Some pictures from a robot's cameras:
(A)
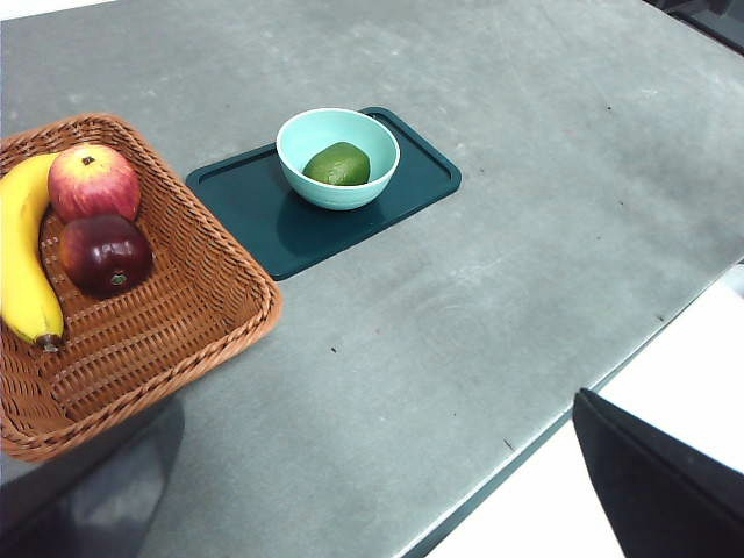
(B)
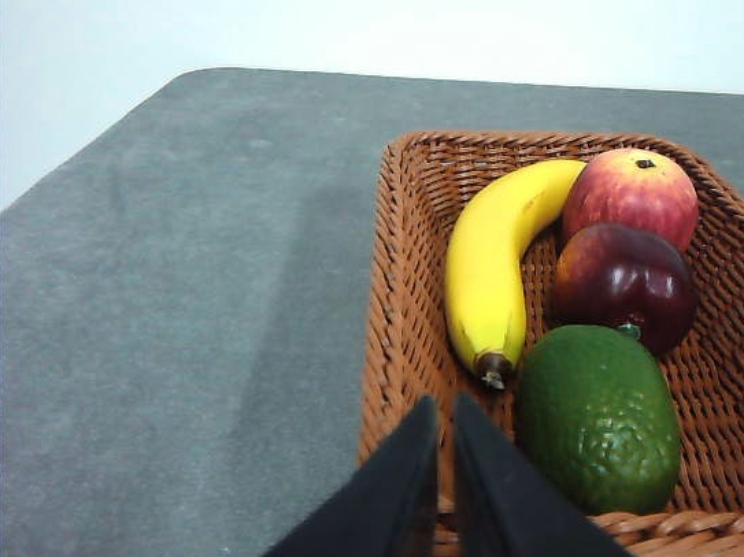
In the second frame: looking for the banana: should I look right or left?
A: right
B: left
A
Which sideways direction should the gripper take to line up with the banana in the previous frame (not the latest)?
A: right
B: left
B
